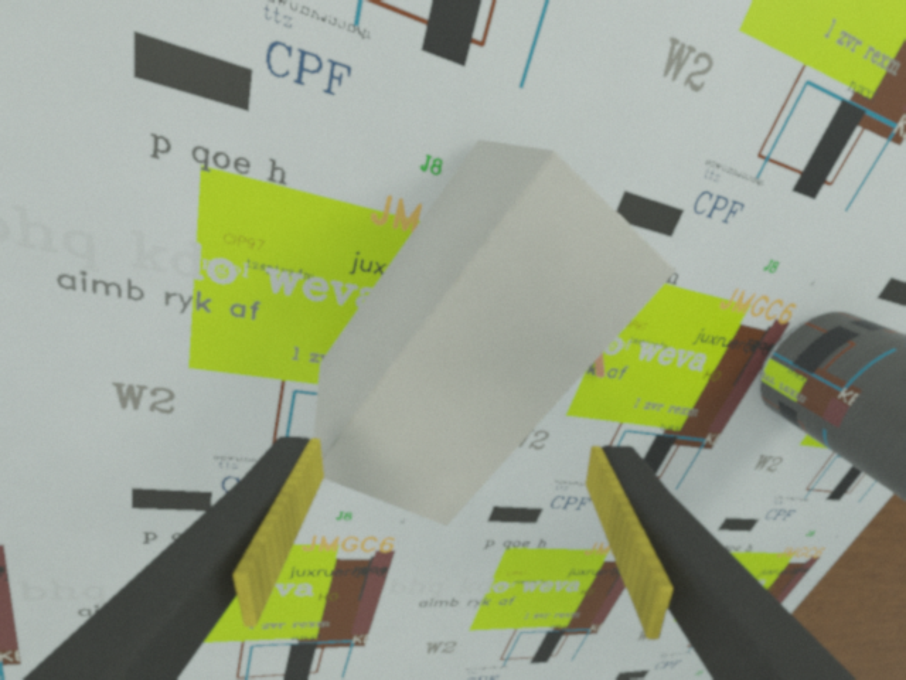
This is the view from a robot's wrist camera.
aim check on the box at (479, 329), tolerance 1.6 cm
No
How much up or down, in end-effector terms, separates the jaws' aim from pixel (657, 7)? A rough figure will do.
That's 13 cm up, gripper frame.
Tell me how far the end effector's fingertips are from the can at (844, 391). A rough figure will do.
About 23 cm straight-line.
